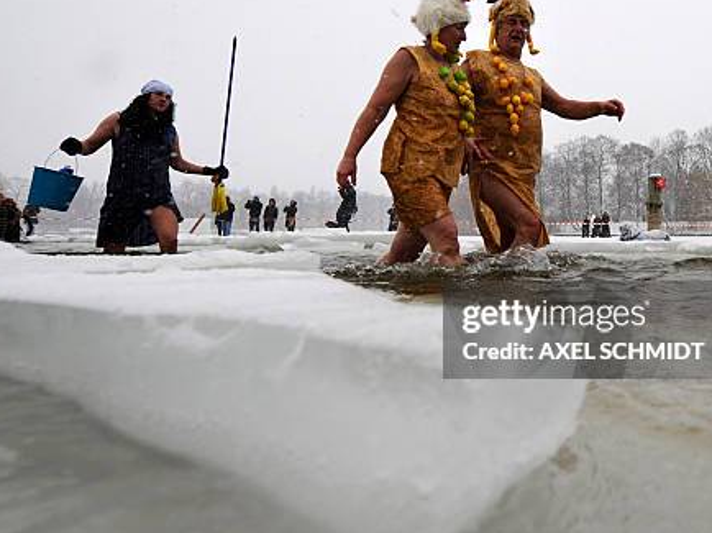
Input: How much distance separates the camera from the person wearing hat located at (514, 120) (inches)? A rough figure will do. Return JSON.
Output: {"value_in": 155}
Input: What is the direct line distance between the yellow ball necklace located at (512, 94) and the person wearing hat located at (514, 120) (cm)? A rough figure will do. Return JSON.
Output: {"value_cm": 15}
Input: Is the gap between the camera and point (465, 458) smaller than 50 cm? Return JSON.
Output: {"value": false}
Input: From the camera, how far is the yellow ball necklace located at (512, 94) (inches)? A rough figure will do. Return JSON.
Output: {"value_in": 156}
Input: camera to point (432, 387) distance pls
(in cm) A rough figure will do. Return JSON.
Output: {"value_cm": 135}
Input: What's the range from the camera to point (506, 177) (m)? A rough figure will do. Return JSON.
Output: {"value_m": 3.98}
